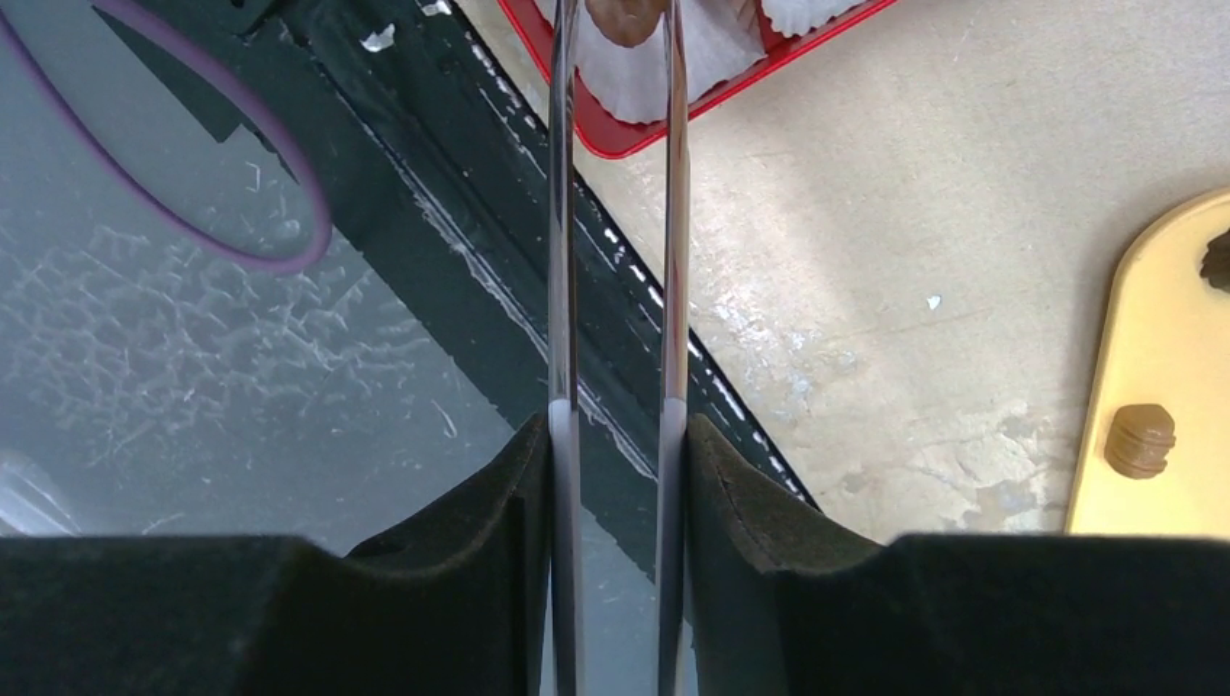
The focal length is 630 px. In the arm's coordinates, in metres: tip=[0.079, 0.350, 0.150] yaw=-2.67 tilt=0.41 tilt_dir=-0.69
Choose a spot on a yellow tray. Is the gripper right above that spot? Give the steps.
Yellow tray: at (1164, 361)
Going straight down, the gripper lands at: (678, 232)
Gap right in the image ≈ 0.205 m
Gap up in the image ≈ -0.044 m
Image right, in the arm's axes = (cos(yaw), sin(yaw)) = (cos(-2.67), sin(-2.67)) = (-0.891, -0.454)
Image up, in the arm's axes = (-sin(yaw), cos(yaw)) = (0.454, -0.891)
Move = gap right × image right + gap up × image up = 0.205 × (-0.891, -0.454) + (-0.044) × (0.454, -0.891) = (-0.203, -0.054) m
Target = tip + move = (0.079, 0.350) + (-0.203, -0.054) = (-0.124, 0.296) m
Length of the move = √((-0.203)² + (-0.054)²) = 0.210 m
Lined up (within 0.02 m)? 0.210 ≥ 0.02, so no
